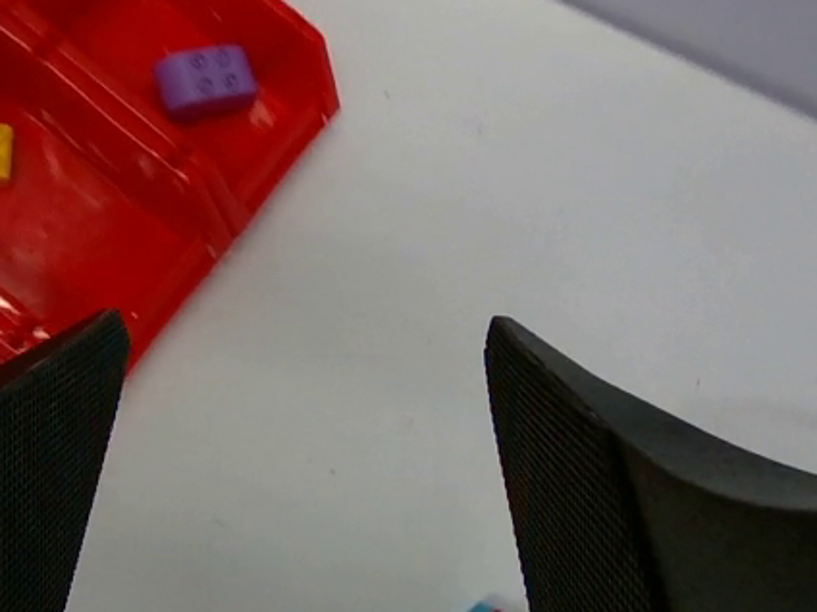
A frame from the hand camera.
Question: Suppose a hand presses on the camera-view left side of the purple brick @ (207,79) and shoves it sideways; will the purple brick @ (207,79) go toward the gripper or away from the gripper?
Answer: toward the gripper

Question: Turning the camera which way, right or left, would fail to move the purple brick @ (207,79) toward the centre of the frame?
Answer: right

